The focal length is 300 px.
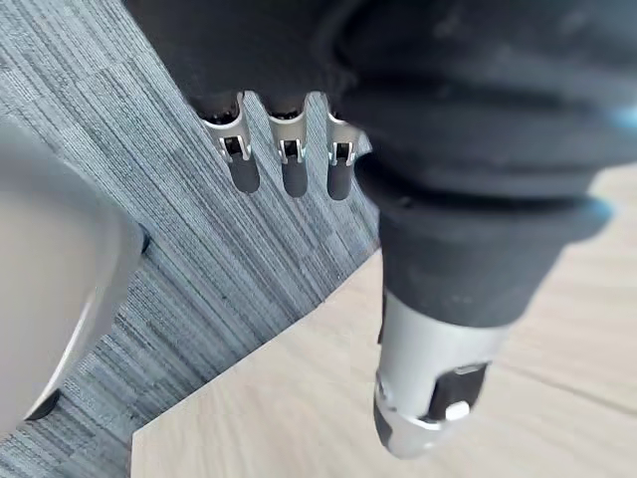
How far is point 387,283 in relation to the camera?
0.222 ft

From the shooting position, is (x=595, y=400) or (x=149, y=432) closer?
(x=595, y=400)

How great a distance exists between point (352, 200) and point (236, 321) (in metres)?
0.403

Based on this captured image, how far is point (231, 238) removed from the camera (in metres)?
0.622

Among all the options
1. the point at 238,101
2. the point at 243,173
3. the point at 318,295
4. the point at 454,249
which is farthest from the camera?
the point at 318,295

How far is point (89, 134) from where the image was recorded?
0.491 m

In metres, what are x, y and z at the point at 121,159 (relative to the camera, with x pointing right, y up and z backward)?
(-0.350, 0.150, -0.516)

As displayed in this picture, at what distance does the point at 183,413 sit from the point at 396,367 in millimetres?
604

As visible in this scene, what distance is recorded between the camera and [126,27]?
50.7cm

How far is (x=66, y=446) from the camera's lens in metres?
0.498

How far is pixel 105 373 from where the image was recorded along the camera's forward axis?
1.716 ft

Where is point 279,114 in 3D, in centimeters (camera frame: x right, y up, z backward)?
(-1.9, 5.3, -12.1)

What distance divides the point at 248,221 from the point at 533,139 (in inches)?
24.79

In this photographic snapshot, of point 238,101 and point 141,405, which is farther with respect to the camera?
point 141,405

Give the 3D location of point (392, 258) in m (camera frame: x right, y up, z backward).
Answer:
(0.013, -0.002, -0.062)

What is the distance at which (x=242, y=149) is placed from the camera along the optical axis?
0.139 m

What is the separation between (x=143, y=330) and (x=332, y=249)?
42.9 cm

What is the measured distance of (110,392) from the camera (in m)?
0.529

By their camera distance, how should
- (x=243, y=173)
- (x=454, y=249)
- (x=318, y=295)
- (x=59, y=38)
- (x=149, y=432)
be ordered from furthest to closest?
1. (x=318, y=295)
2. (x=149, y=432)
3. (x=59, y=38)
4. (x=243, y=173)
5. (x=454, y=249)

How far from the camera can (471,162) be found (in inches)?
1.77

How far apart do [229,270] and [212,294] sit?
0.057m

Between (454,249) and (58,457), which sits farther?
(58,457)

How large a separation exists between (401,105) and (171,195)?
1.976 ft
